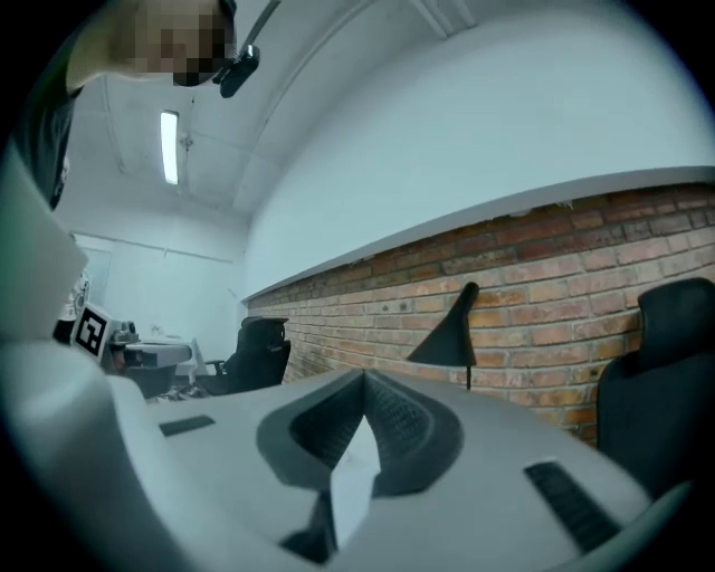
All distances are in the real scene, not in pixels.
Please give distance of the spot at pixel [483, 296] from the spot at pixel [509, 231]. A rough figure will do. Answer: 9 inches.
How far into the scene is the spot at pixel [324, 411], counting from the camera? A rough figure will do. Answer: 3 inches.
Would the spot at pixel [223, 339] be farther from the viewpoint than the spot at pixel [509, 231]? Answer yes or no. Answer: Yes.
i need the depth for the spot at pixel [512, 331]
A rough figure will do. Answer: 15 inches.
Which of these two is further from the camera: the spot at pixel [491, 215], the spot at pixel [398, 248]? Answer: The spot at pixel [398, 248].
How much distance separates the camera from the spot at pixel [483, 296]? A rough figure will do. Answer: 18 inches.
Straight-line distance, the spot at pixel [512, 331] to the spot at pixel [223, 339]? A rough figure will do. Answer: 142 inches.
